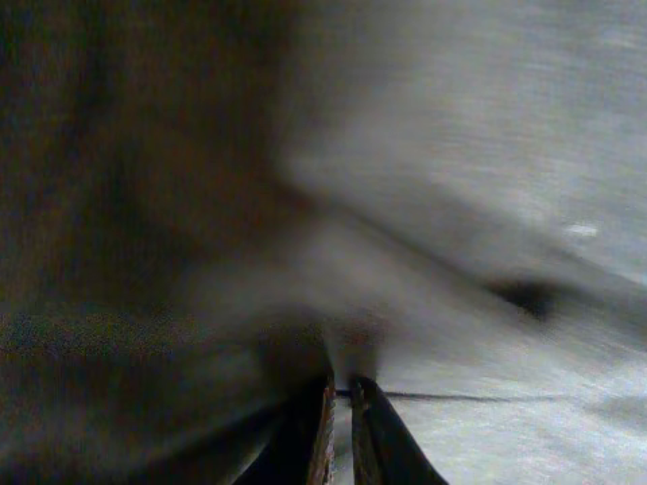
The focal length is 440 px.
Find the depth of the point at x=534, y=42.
7.1 centimetres
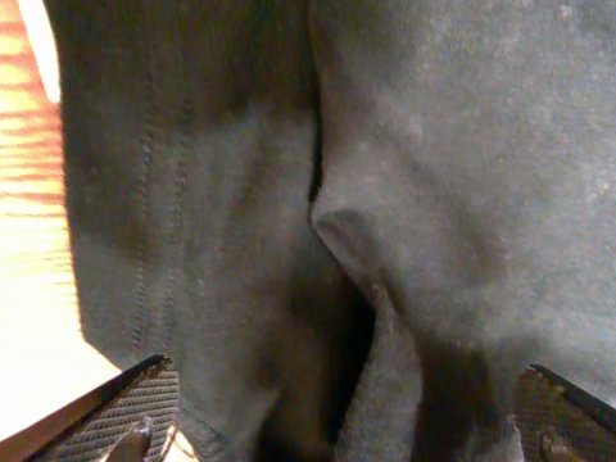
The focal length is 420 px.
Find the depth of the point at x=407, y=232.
11.2 centimetres
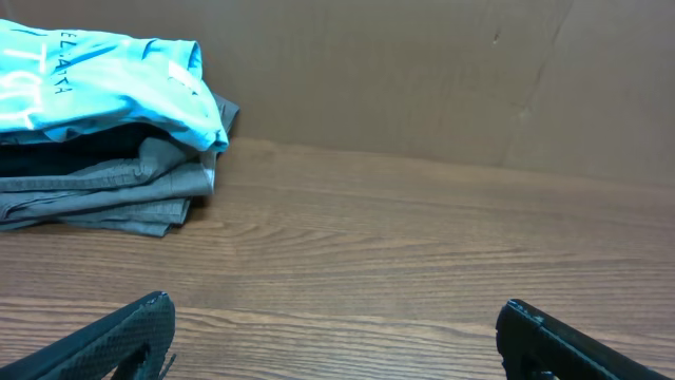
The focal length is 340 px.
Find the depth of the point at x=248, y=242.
36.8 centimetres
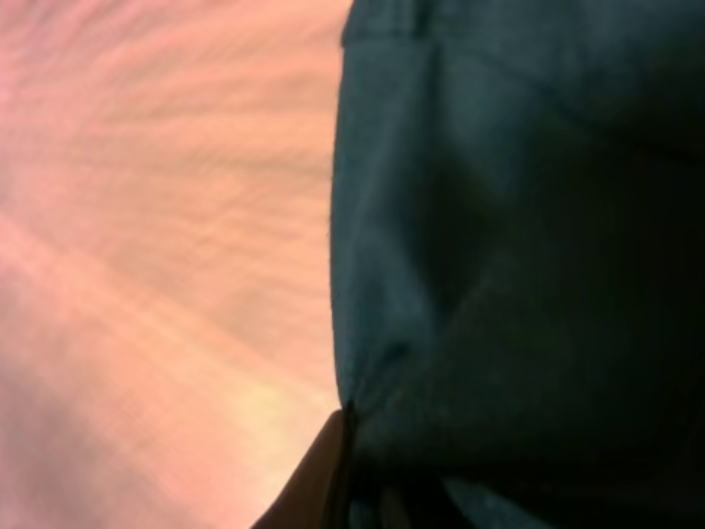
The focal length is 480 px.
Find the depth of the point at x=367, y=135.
12.2 centimetres
